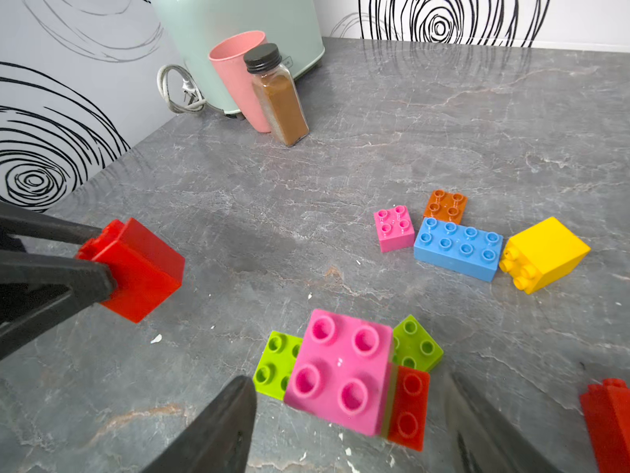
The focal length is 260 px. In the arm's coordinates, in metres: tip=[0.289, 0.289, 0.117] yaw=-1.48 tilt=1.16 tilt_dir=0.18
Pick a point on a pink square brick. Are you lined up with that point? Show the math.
Pink square brick: pixel (338, 385)
Spot straight below the gripper: (350, 386)
Error right in the picture ~ -0.001 m
Error up in the picture ~ -0.002 m
Picture right, in the arm's axes = (cos(yaw), sin(yaw)) = (cos(-1.48), sin(-1.48)) = (0.091, -0.996)
Picture up, in the arm's axes = (-sin(yaw), cos(yaw)) = (0.996, 0.091)
Move = error right * picture right + error up * picture up = -0.001 * (0.091, -0.996) + (-0.002) * (0.996, 0.091) = (-0.002, 0.001) m
Target = tip + move = (0.289, 0.289) + (-0.002, 0.001) = (0.287, 0.290) m
Length of the move = sqrt((-0.002)**2 + 0.001**2) = 0.002 m
Lined up (within 0.02 m)? 0.002 < 0.02, so yes
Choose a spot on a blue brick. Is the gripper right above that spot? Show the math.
Blue brick: pixel (462, 248)
Spot straight below the gripper: (350, 386)
Error right in the picture ~ 0.075 m
Error up in the picture ~ 0.105 m
Picture right, in the arm's axes = (cos(yaw), sin(yaw)) = (cos(-1.48), sin(-1.48)) = (0.091, -0.996)
Picture up, in the arm's axes = (-sin(yaw), cos(yaw)) = (0.996, 0.091)
Move = error right * picture right + error up * picture up = 0.075 * (0.091, -0.996) + 0.105 * (0.996, 0.091) = (0.111, -0.065) m
Target = tip + move = (0.289, 0.289) + (0.111, -0.065) = (0.400, 0.224) m
Length of the move = sqrt(0.111**2 + (-0.065)**2) = 0.129 m
Lined up (within 0.02 m)? 0.129 >= 0.02, so no
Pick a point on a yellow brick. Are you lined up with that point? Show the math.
Yellow brick: pixel (543, 252)
Spot straight below the gripper: (350, 386)
Error right in the picture ~ 0.124 m
Error up in the picture ~ 0.088 m
Picture right, in the arm's axes = (cos(yaw), sin(yaw)) = (cos(-1.48), sin(-1.48)) = (0.091, -0.996)
Picture up, in the arm's axes = (-sin(yaw), cos(yaw)) = (0.996, 0.091)
Move = error right * picture right + error up * picture up = 0.124 * (0.091, -0.996) + 0.088 * (0.996, 0.091) = (0.099, -0.115) m
Target = tip + move = (0.289, 0.289) + (0.099, -0.115) = (0.388, 0.174) m
Length of the move = sqrt(0.099**2 + (-0.115)**2) = 0.152 m
Lined up (within 0.02 m)? 0.152 >= 0.02, so no
